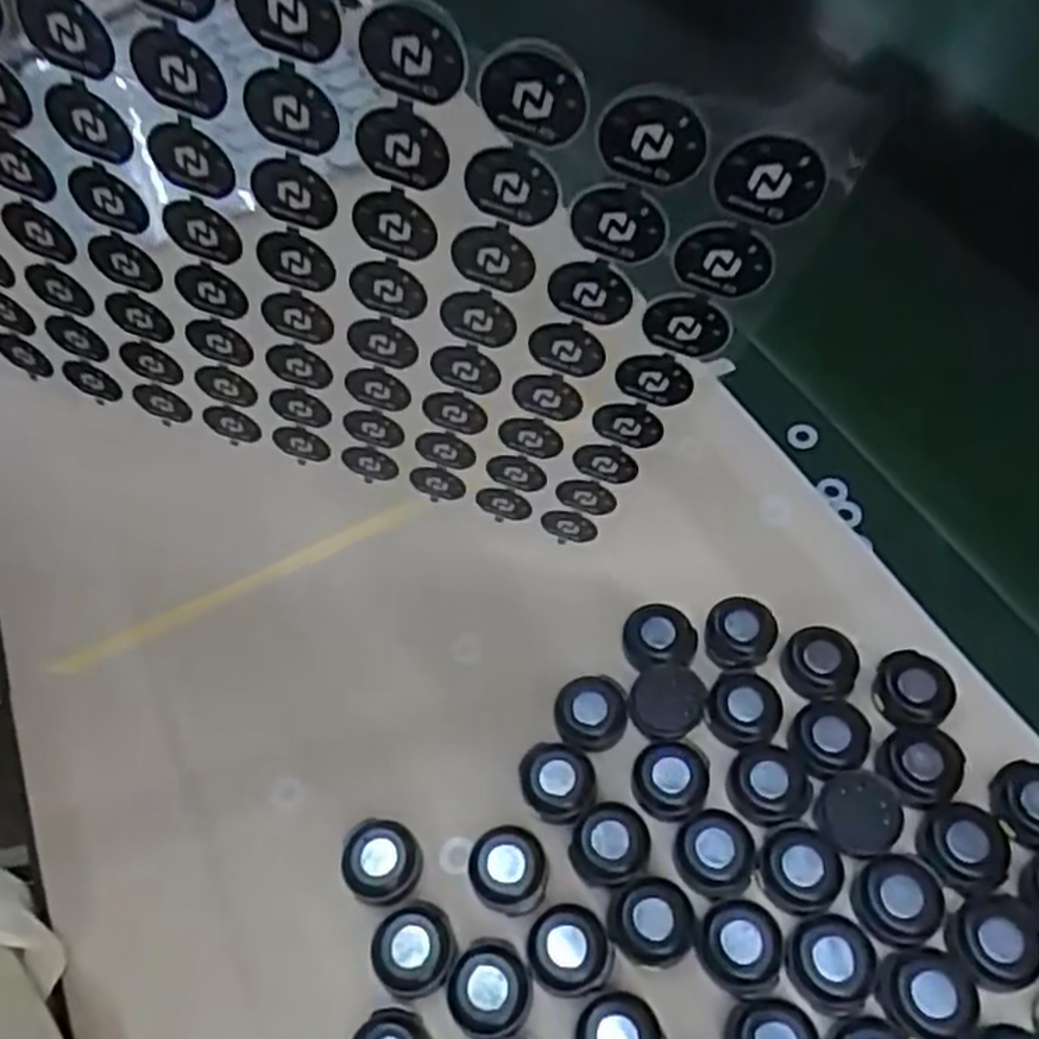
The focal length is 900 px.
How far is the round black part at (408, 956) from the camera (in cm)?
31.8
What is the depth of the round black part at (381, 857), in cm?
33.7
